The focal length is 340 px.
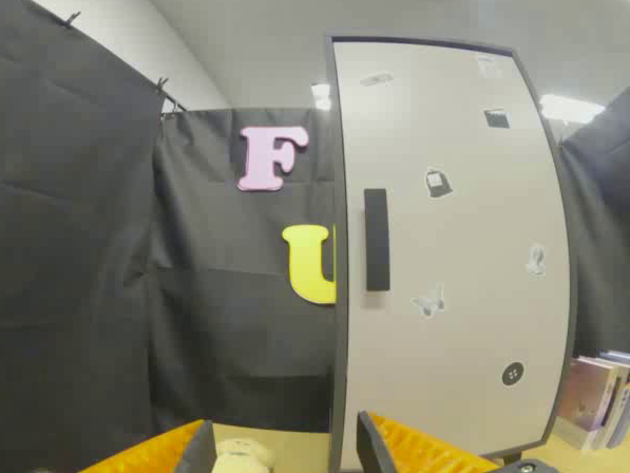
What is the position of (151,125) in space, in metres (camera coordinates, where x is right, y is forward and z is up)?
(-0.672, 1.224, 0.539)

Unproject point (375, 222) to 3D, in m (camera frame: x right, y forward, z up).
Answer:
(0.077, 0.427, 0.021)

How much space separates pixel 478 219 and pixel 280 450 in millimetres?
743

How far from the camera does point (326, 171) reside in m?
1.35

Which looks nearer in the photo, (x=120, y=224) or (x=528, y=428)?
(x=528, y=428)

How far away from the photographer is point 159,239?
1.14 meters

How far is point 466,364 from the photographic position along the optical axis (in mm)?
424

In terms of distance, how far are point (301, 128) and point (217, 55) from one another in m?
1.75

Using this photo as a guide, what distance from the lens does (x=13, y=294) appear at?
57.0cm

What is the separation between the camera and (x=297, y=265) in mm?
1202

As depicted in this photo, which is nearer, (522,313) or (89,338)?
(522,313)

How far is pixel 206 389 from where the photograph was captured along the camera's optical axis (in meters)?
1.01

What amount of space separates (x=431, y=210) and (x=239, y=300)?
820mm

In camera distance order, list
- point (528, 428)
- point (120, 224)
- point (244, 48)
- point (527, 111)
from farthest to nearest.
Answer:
point (244, 48)
point (120, 224)
point (527, 111)
point (528, 428)

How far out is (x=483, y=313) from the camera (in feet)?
1.43

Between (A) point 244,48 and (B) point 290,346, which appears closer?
(B) point 290,346

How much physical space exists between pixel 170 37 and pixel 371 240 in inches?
97.95

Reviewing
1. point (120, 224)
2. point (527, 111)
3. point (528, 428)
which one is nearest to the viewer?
point (528, 428)

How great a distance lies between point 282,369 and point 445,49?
1.11 metres

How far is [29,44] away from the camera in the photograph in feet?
1.88

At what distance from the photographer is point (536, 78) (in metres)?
2.30

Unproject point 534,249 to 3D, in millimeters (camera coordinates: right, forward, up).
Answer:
(347, 451, -21)

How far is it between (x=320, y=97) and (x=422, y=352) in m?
3.19
